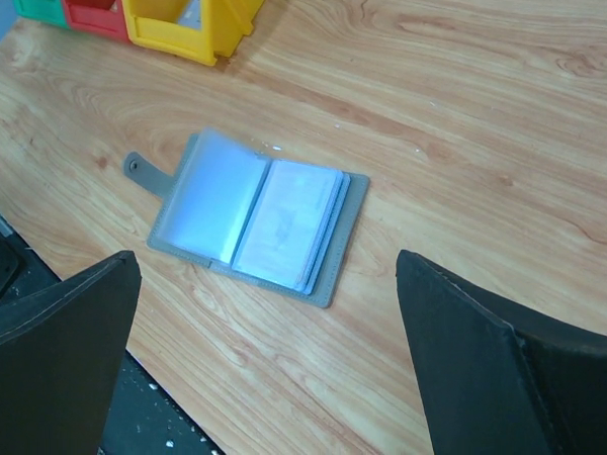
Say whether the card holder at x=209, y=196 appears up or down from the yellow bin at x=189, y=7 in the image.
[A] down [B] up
[A]
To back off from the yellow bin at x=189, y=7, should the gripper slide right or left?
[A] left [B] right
[B]
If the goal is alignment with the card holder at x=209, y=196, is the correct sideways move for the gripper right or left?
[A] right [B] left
[B]
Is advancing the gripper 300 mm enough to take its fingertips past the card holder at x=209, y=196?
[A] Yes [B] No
[A]
